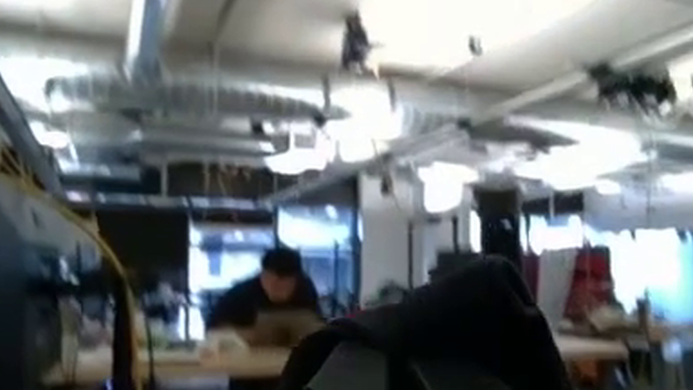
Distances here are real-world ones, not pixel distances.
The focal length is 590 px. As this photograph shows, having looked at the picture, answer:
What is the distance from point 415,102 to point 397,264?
1187 mm

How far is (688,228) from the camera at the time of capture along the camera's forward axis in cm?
439.0

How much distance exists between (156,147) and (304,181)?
45.18 inches

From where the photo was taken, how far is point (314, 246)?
4.332 metres

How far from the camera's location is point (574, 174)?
459.9 cm

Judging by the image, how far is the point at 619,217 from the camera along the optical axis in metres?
4.493

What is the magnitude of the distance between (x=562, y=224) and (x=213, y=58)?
2.827 meters

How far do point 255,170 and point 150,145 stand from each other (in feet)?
2.661

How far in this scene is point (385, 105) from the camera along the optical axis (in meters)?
4.206

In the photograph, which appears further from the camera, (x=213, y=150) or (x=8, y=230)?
(x=213, y=150)

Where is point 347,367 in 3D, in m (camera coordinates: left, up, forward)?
(0.000, -0.024, 0.080)

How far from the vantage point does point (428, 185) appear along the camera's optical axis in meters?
4.583

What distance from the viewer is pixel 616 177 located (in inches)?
180.07

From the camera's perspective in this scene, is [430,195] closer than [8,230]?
No

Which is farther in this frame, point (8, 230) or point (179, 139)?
point (179, 139)

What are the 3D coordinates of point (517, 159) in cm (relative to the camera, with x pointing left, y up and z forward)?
(-132.7, 26.6, 464.5)

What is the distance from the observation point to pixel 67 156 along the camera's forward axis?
4.297 m

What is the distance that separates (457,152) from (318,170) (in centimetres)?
110.7

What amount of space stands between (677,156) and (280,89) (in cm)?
304.0

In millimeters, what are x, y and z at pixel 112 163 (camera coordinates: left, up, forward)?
(1747, 231, 4345)

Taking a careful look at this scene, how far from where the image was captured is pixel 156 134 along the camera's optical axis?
4.409 m
